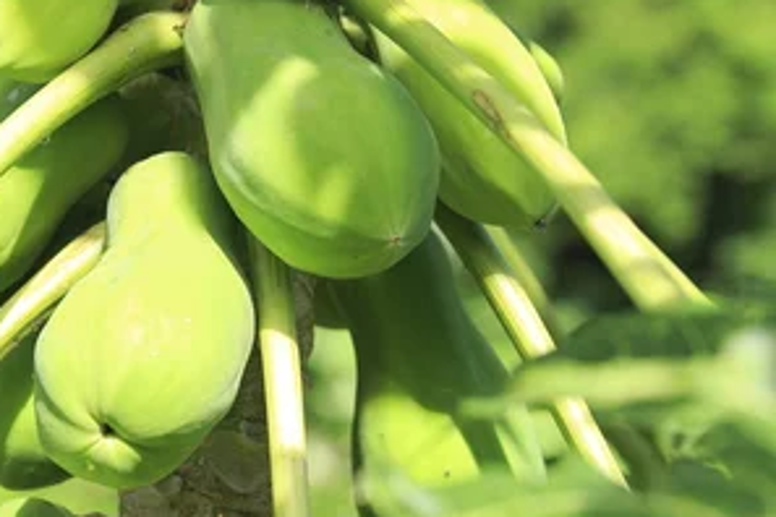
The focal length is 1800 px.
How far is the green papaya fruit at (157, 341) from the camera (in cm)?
104.3
